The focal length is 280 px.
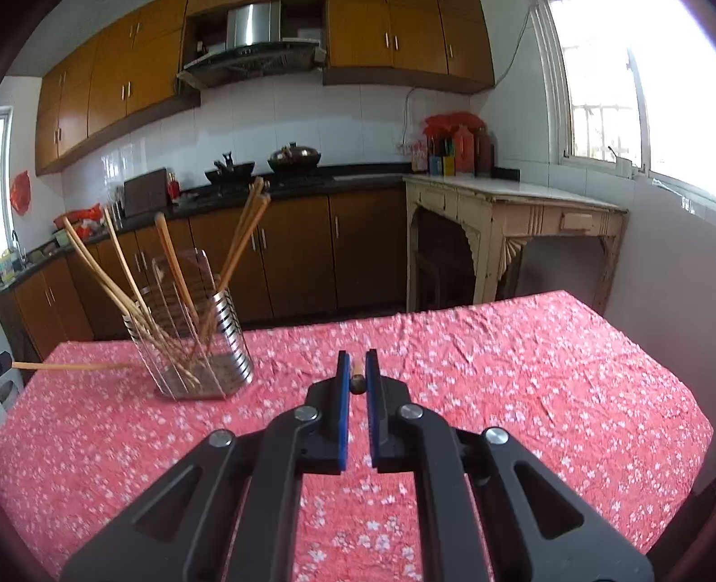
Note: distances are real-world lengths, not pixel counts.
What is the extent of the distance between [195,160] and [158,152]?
13.20 inches

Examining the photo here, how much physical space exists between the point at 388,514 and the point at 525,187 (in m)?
1.080

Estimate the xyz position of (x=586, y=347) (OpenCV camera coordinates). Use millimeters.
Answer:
(368, 90, 326)

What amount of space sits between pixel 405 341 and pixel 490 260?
0.437 meters

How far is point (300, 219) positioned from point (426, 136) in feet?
3.568

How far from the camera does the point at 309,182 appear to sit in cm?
142.6

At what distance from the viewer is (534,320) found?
41.0 centimetres

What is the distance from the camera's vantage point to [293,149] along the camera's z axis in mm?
1336

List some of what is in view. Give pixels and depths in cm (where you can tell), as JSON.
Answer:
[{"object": "tablecloth", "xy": [539, 403], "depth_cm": 25.2}, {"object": "holder", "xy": [196, 353]}]

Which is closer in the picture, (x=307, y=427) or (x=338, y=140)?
(x=307, y=427)

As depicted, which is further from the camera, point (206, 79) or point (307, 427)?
point (206, 79)

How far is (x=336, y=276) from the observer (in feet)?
4.814

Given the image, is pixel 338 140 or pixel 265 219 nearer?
pixel 265 219

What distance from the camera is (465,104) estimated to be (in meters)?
1.637

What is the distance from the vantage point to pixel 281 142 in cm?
157.6

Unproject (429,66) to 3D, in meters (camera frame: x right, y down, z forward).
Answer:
(0.419, -1.318, 1.196)

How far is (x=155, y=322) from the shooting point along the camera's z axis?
26.6cm

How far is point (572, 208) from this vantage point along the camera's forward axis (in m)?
0.637
